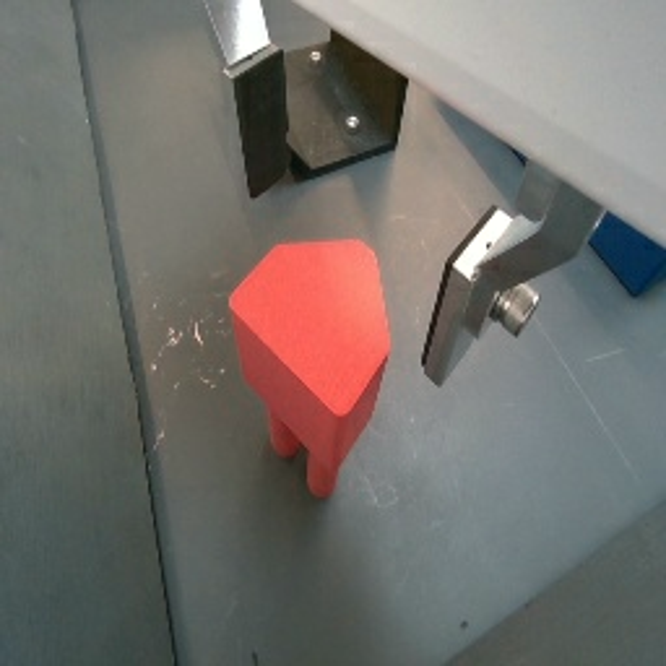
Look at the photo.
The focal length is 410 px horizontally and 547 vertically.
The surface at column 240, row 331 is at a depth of 0.147 metres.
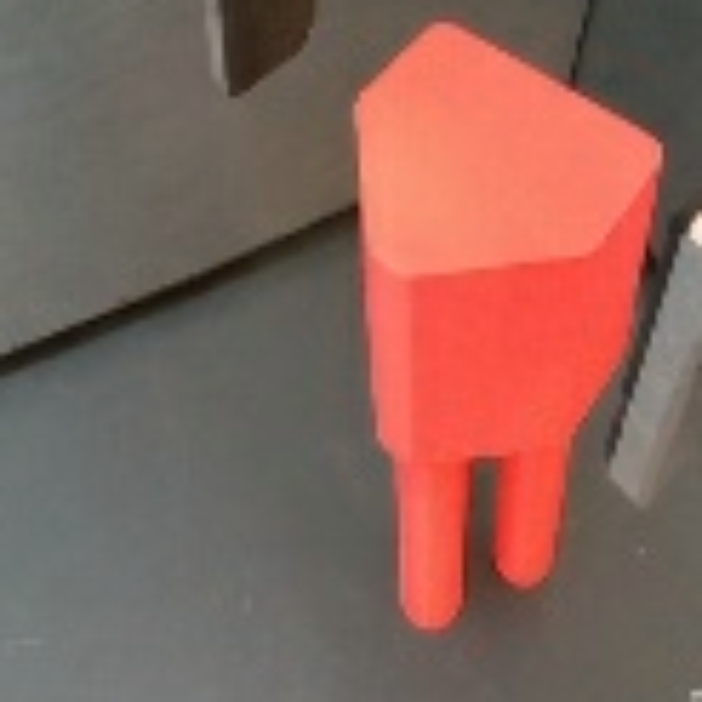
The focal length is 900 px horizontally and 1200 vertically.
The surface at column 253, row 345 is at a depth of 0.278 metres.
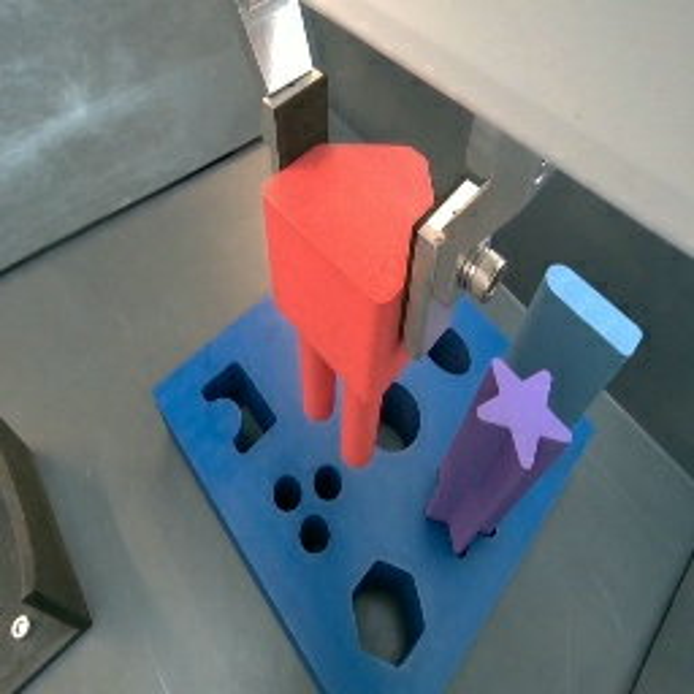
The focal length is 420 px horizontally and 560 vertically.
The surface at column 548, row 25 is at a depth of 0.063 metres.
